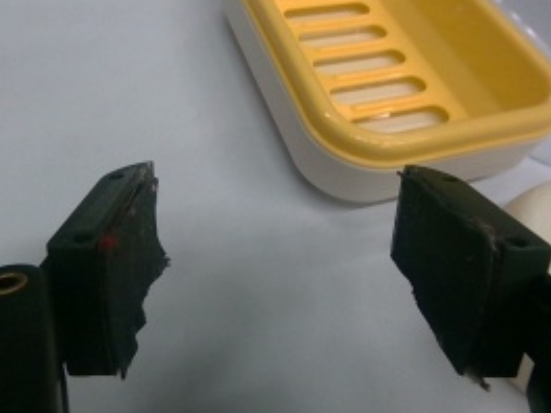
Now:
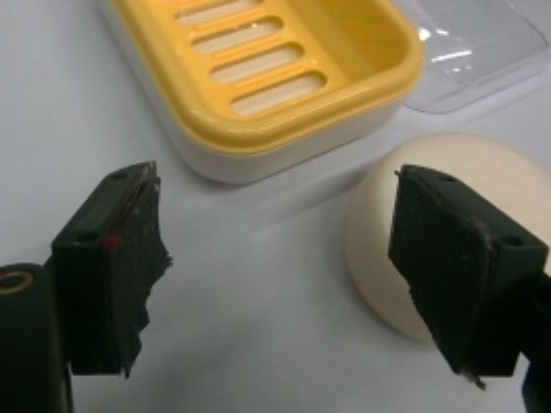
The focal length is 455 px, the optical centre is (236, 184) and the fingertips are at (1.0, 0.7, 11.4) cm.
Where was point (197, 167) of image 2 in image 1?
[311, 179]
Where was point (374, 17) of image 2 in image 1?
[511, 56]
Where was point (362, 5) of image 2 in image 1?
[497, 43]
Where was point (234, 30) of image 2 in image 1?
[355, 58]
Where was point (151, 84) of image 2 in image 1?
[277, 90]
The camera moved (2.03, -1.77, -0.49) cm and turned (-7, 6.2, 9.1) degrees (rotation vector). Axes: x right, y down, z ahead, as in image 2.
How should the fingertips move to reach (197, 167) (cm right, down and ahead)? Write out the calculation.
In image 1: (311, 179)
Lens distortion: small
Corrected for the turn = (311, 179) rotated by (7, -6.2, -9.1) degrees = (256, 116)
Parallax in x = 256 - 197 = 59 px
Pixels from centre = 256 - 236 = 20 px
Depth = (focal length · move right - pixels from centre · move ahead) / parallax = (455 · 2.03 - 20 · (-0.49)) / 59 = (923.65 - (-9.8)) / 59 = 933.45 / 59 = 15.8 cm
Right of the camera = (x - centre x) · depth / focal length = (197 - 236) · 15.8 / 455 = -1.4 cm
Down from the camera = (y - centre y) · depth / focal length = (167 - 184) · 15.8 / 455 = -0.6 cm
From the fingertips = (right, down, depth) - fingertips = (-1.4, -0.6, 15.8) - (1.0, 0.7, 11.4) = (-2.4, -1.3, 4.4) cm
Would the fingertips close on that exact spot? no
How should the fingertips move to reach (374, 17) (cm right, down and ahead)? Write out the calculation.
In image 1: (511, 56)
Lens distortion: small
Corrected for the turn = (511, 56) rotated by (7, -6.2, -9.1) degrees = (432, -36)
Parallax in x = 432 - 374 = 58 px
Pixels from centre = 432 - 236 = 196 px
Depth = (focal length · move right - pixels from centre · move ahead) / parallax = (455 · 2.03 - 196 · (-0.49)) / 58 = (923.65 - (-96.04)) / 58 = 1019.69 / 58 = 17.6 cm
Right of the camera = (x - centre x) · depth / focal length = (374 - 236) · 17.6 / 455 = 5.3 cm
Down from the camera = (y - centre y) · depth / focal length = (17 - 184) · 17.6 / 455 = -6.5 cm
From the fingertips = (right, down, depth) - fingertips = (5.3, -6.5, 17.6) - (1.0, 0.7, 11.4) = (4.3, -7.2, 6.2) cm
Would the fingertips close on that exact spot? no
